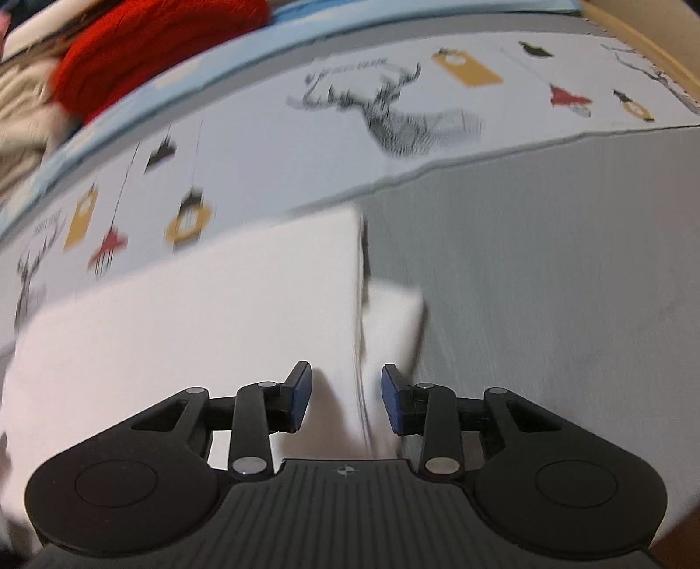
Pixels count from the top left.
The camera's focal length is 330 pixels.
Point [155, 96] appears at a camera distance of 49.2 cm.
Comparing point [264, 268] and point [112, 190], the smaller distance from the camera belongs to point [264, 268].
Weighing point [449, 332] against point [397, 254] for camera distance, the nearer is point [449, 332].
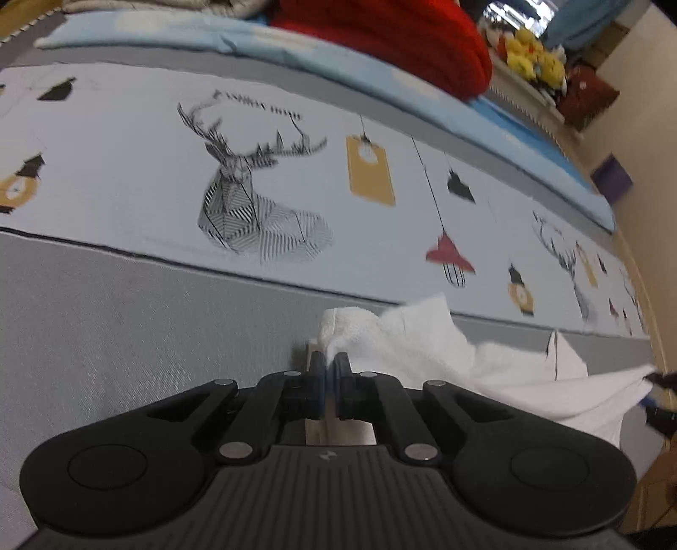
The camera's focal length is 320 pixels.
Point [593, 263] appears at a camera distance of 61.2 cm.
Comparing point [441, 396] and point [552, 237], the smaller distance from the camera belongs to point [441, 396].
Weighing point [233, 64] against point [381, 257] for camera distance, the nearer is point [381, 257].
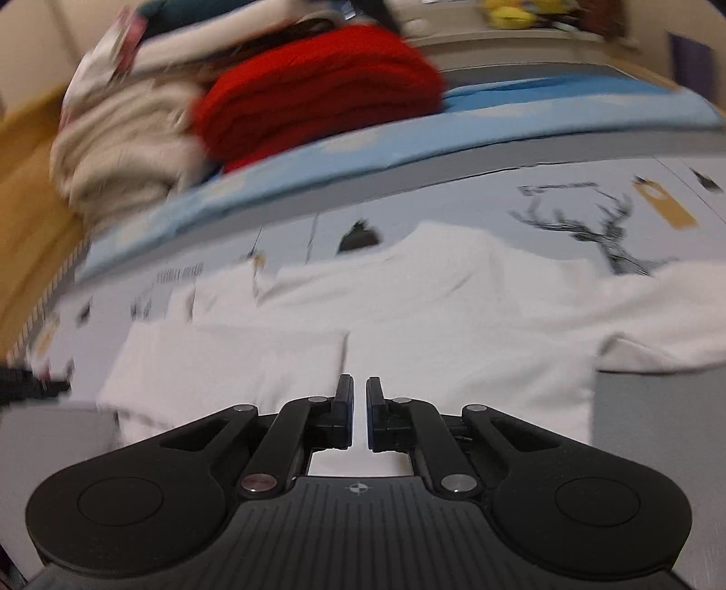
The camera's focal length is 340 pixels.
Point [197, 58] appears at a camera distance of 60.6 cm.
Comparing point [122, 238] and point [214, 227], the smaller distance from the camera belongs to point [214, 227].
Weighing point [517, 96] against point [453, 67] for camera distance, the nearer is point [517, 96].
